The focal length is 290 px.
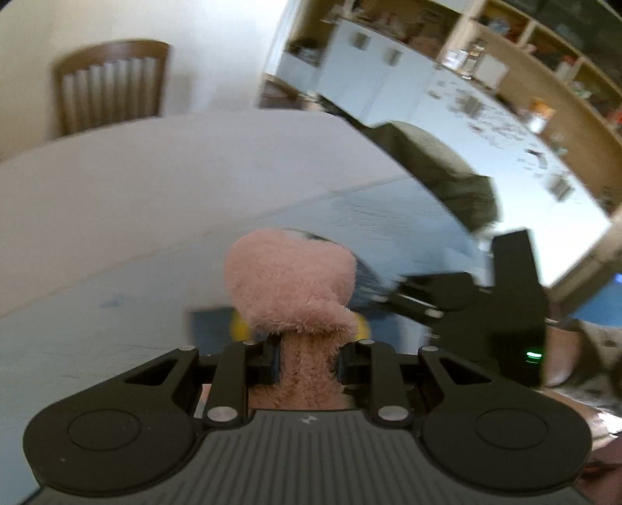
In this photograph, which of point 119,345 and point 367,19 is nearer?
point 119,345

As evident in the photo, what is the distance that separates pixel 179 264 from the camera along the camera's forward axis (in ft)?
0.978

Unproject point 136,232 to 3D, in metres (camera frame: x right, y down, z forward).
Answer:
(-0.205, -0.030, 0.301)

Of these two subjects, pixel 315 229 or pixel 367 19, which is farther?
pixel 367 19

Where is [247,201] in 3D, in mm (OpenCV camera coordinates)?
(-86, -78, 392)

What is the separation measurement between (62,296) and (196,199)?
21.6 cm

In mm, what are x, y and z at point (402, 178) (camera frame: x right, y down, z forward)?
(201, -173, 591)

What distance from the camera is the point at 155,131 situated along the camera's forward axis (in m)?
0.426

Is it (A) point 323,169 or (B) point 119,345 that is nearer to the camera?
(B) point 119,345

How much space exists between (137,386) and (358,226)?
40.2 centimetres

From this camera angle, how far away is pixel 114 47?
0.608m

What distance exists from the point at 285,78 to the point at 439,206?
2710 millimetres

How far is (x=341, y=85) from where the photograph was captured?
2.200m

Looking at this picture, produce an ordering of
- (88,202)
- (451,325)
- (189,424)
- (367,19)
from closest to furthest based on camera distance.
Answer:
(189,424) → (451,325) → (88,202) → (367,19)

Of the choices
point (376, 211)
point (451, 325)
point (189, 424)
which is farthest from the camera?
point (376, 211)

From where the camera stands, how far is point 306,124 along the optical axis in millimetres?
607

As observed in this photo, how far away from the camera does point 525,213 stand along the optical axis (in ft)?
5.085

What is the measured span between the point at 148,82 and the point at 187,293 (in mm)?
1000

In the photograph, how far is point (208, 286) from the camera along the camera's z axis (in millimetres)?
294

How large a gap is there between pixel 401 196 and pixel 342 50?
2247 mm

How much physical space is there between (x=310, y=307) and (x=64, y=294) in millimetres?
280

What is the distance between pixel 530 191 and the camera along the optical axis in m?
1.470

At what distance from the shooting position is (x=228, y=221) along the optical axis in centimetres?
35.9
